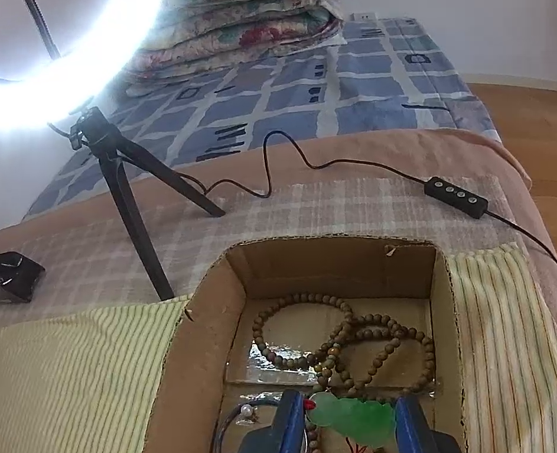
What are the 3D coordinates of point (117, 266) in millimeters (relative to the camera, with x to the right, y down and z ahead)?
(-203, 40, 423)

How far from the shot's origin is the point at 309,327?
26.9 centimetres

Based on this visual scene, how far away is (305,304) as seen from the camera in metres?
0.29

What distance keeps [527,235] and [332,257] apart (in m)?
0.20

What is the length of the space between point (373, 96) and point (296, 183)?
0.990ft

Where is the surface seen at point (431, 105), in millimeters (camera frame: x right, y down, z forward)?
(245, -216, 556)

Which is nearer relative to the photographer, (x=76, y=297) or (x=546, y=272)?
(x=546, y=272)

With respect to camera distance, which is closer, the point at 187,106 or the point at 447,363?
the point at 447,363

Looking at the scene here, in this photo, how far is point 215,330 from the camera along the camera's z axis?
0.27 m

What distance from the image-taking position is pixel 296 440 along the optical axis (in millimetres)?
89

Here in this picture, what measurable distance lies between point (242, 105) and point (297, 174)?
368mm

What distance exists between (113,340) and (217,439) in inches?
6.50

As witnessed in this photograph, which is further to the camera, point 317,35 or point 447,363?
point 317,35

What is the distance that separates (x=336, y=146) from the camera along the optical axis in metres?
0.47

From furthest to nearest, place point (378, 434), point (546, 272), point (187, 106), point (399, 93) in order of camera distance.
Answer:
point (187, 106), point (399, 93), point (546, 272), point (378, 434)

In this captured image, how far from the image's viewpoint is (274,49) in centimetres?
98.5

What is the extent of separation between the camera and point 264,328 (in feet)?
0.92

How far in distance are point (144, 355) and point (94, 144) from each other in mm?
199

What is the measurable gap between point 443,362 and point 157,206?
1.371ft

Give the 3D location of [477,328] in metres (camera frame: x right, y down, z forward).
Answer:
(0.146, 0.071, 0.231)

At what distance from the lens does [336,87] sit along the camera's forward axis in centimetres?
69.7

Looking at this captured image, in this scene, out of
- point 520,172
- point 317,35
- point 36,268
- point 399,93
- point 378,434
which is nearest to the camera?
point 378,434

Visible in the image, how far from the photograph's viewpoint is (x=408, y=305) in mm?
260
